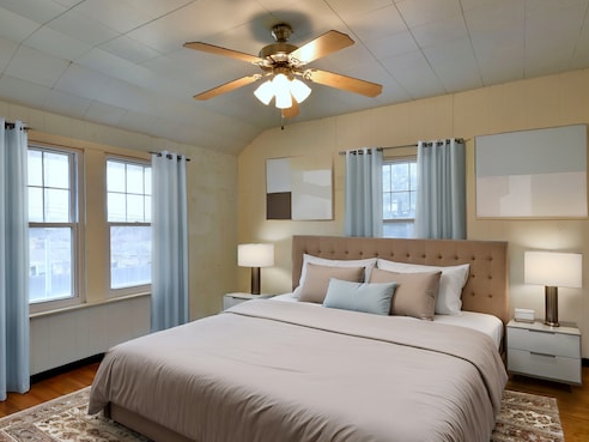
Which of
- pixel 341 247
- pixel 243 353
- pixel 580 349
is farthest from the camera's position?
pixel 341 247

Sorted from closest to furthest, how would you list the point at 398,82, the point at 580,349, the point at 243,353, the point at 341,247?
the point at 243,353 → the point at 580,349 → the point at 398,82 → the point at 341,247

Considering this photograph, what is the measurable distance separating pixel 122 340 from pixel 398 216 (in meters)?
3.20

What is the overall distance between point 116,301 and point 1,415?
129 cm

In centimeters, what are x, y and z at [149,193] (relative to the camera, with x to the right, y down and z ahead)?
(-164, -31, 417)

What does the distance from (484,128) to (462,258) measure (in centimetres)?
128

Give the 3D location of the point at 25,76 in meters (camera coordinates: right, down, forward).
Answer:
(-2.05, -1.11, 2.84)

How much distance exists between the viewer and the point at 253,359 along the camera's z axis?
206cm

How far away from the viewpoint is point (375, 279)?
328 centimetres

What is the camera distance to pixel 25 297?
9.95ft

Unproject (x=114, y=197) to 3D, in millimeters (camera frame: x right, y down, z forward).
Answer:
(-1862, -247, 3835)

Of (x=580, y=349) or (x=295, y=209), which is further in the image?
(x=295, y=209)

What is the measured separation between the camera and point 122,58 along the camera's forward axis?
9.50ft

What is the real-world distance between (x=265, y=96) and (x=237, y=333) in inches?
63.8

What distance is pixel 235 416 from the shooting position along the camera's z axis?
172 cm

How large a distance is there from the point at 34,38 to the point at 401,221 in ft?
11.5

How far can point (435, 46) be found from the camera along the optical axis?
2730 mm

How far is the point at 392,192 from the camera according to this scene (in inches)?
159

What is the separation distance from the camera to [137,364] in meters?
2.19

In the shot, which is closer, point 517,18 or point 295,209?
point 517,18

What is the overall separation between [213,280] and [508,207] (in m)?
3.50

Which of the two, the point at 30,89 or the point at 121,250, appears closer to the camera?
the point at 30,89

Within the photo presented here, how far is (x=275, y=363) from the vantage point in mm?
1997
